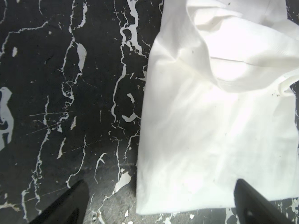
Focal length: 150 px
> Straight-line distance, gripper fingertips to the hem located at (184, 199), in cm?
8.3
